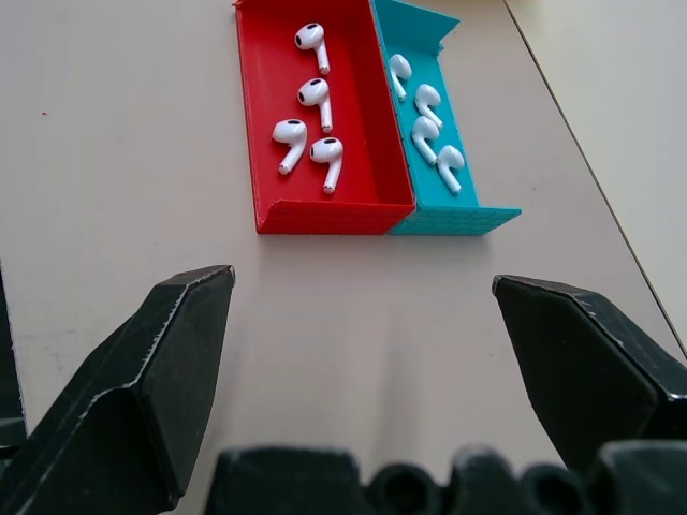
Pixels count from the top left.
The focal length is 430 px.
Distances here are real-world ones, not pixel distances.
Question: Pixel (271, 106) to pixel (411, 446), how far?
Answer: about 0.188 m

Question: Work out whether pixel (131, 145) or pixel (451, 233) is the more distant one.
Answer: pixel (451, 233)

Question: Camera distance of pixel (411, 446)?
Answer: about 0.193 m

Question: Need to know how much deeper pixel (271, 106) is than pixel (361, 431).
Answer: about 0.046 m

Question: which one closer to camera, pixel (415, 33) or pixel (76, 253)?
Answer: pixel (76, 253)

